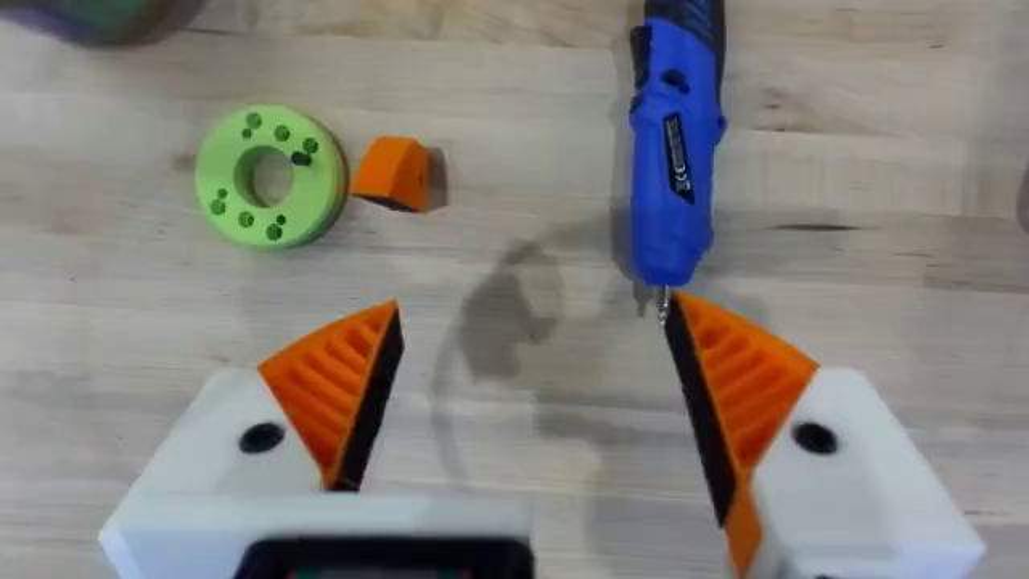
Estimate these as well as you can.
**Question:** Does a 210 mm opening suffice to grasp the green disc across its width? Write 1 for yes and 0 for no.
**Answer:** 1

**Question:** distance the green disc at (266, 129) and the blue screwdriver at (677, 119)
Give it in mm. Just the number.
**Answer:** 244

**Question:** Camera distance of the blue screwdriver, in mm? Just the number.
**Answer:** 326

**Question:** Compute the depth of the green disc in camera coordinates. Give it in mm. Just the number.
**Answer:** 358

